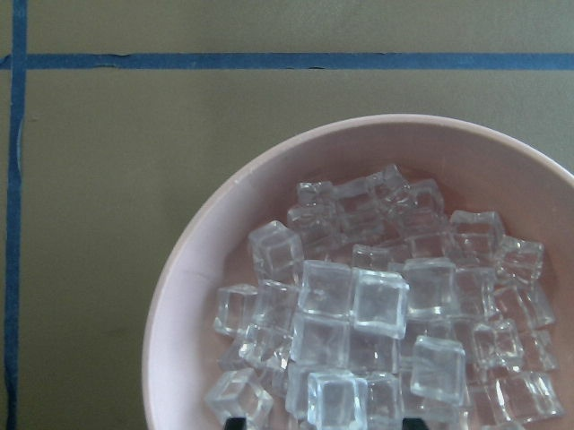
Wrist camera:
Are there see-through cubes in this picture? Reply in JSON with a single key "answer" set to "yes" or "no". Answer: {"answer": "yes"}
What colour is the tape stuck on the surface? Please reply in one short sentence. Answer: The tape is blue.
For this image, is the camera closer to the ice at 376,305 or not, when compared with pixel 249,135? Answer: yep
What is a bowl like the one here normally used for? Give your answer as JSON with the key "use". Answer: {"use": "holding food or other items"}
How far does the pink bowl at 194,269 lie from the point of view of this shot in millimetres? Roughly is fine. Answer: Around 183 mm.
